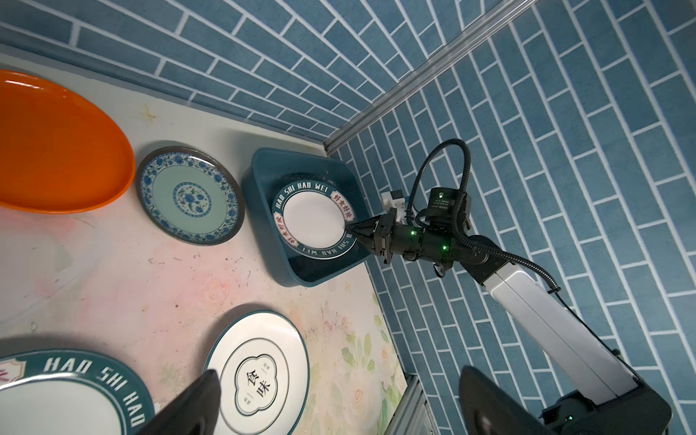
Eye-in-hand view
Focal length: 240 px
What lateral offset separates the glossy round orange plate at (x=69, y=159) from the gripper's fingertips (cm)? Leave out the unit. Positive means left.
=> 30.5
In the gripper's frame of reference, is the glossy round orange plate up or down from the jaws' axis, and how much (cm)? Leave out the unit. Count down as positive.
=> -3.9
Compute the distance along the gripper's forward axis from the finger tips to the glossy round orange plate. Use cm. Leave out the unit.
=> 23.0
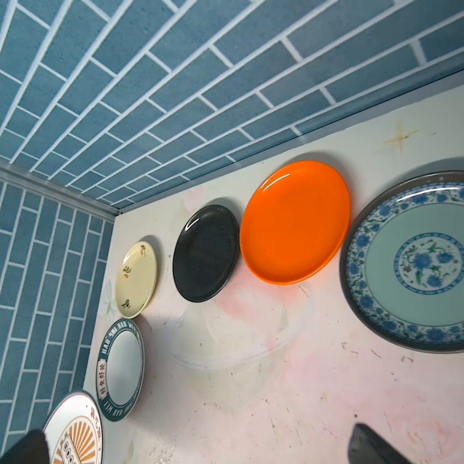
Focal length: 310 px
What lateral offset separates the round black plate at (x=208, y=243) from the gripper's fingertips (cm)? Leave out the unit. Use signs: + is left.
=> -3.1
Compute the distance along the gripper's forward axis from the finger tips to the blue-patterned plate at (x=445, y=258). Use cm. Leave out the unit.
=> 18.2
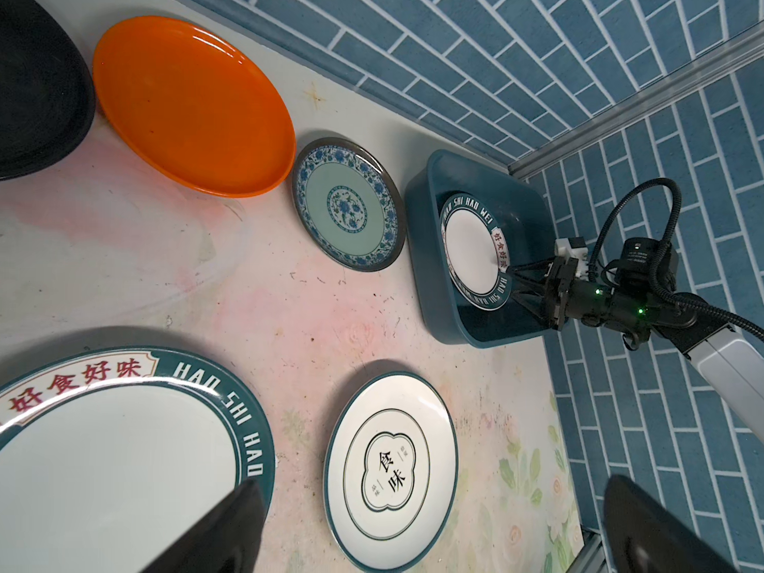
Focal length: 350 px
What lateral offset separates the black plate at (x=19, y=76) from the gripper's fingertips (cm)? Leave out the unit. Positive means left.
=> 26.9
Compute the distance along the gripper's forward axis from the finger tips to the glossy round orange plate at (x=192, y=104). Use cm. Leave out the unit.
=> 28.6
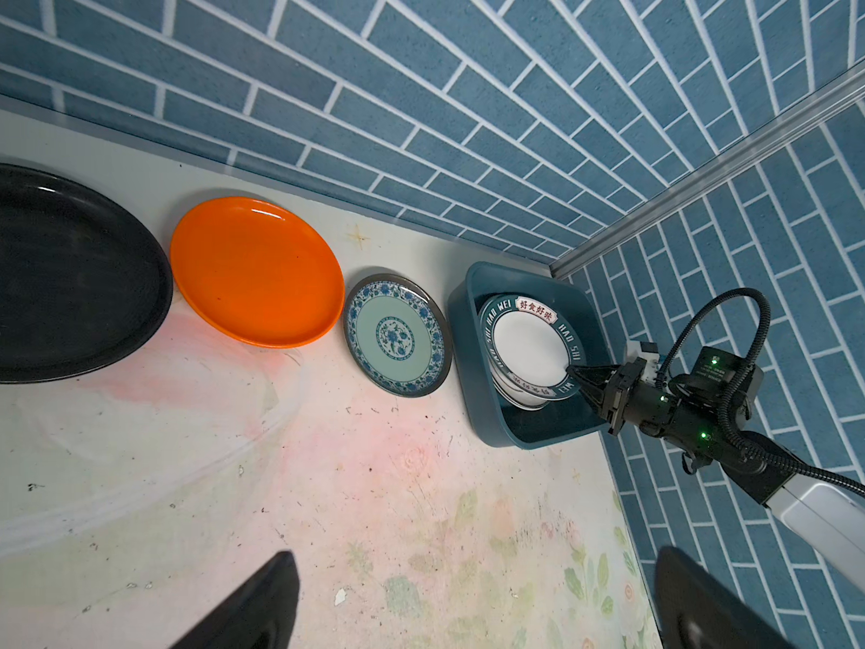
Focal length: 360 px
What lateral offset separates the round teal-patterned plate at (x=397, y=332) from the gripper's fingertips (cm)? Leave out the unit. Use signs: + is left.
=> 9.3
Compute the distance along the gripper's forward axis from the finger tips to the orange plate at (x=256, y=269). Use cm. Leave out the unit.
=> 30.0
